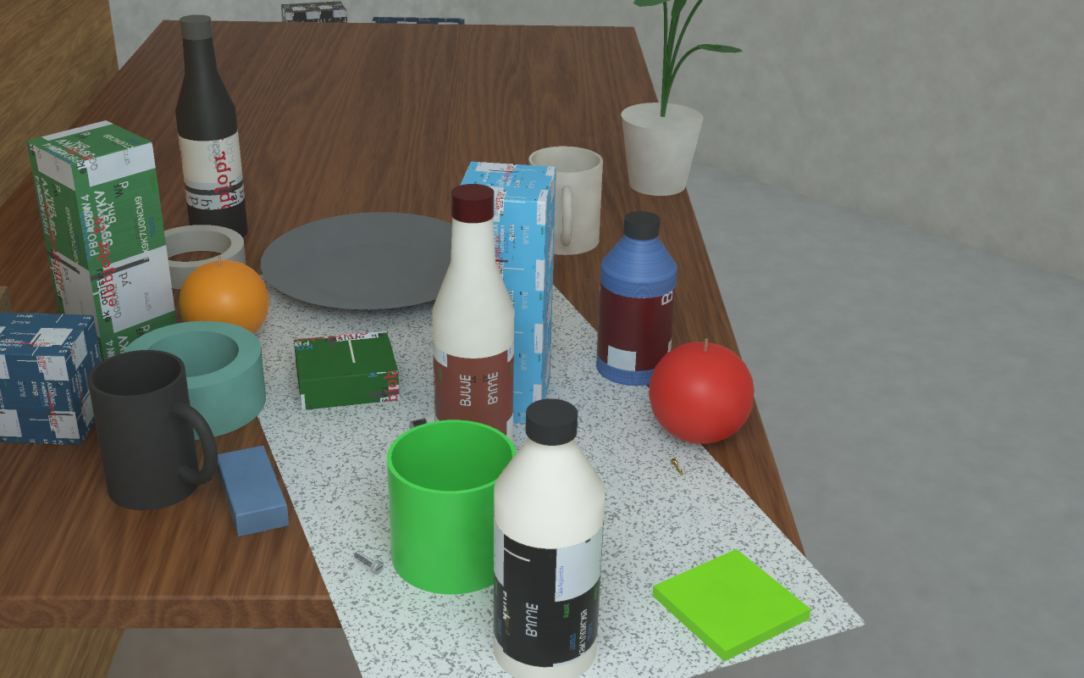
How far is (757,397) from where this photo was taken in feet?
9.49

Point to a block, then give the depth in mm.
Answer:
(251,491), 925 mm

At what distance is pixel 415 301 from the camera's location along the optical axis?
1.20m

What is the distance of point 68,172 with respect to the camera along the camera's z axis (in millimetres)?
1037

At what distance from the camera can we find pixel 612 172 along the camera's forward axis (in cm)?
153.7

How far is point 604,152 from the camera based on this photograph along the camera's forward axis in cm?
159.6

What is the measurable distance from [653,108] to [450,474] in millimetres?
710

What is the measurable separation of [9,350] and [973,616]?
1.81 m

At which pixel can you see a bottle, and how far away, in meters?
(208, 135), 1.277 meters

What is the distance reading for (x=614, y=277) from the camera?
1.06m

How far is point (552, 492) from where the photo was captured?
2.384ft

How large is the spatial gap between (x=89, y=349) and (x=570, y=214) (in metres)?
0.49

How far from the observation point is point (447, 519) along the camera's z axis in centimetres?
82.9

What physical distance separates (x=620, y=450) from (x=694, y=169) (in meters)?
3.19

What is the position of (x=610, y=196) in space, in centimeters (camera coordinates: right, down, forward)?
(7.9, -16.6, 147.2)

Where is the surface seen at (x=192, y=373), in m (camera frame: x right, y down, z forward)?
(-0.301, 0.030, 1.090)

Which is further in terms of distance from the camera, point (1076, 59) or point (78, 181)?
point (1076, 59)

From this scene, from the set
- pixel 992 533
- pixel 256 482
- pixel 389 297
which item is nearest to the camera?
pixel 256 482
